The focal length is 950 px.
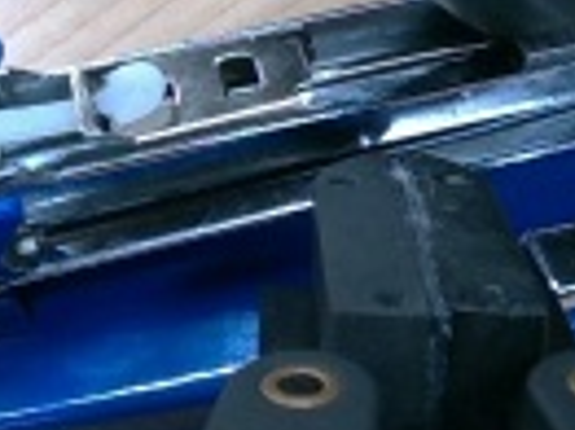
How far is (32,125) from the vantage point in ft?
0.328

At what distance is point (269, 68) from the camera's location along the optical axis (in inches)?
4.10

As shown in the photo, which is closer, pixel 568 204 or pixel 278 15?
pixel 568 204

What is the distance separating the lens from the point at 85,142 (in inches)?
3.91

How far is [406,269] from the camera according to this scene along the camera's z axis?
6.5cm

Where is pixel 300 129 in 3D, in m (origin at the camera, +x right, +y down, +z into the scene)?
(0.001, -0.009, 0.102)

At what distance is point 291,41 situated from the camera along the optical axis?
0.106 meters

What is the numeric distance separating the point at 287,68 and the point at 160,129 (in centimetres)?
1.6

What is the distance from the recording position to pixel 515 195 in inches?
4.53

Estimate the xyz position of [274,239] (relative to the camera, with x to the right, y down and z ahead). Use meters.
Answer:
(-0.001, 0.003, 0.108)

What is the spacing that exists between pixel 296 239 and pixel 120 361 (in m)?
0.024

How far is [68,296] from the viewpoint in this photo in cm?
11.0

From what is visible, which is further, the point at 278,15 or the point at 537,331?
the point at 278,15

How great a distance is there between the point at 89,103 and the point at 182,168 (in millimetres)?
12

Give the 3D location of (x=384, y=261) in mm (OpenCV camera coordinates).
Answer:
(7, 3, 67)

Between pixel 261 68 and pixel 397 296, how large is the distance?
48 mm

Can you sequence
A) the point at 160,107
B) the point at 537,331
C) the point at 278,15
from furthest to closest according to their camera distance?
the point at 278,15 > the point at 160,107 > the point at 537,331

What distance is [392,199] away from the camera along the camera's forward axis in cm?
7.8

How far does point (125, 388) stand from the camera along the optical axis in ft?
0.344

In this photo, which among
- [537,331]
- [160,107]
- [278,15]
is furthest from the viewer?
[278,15]
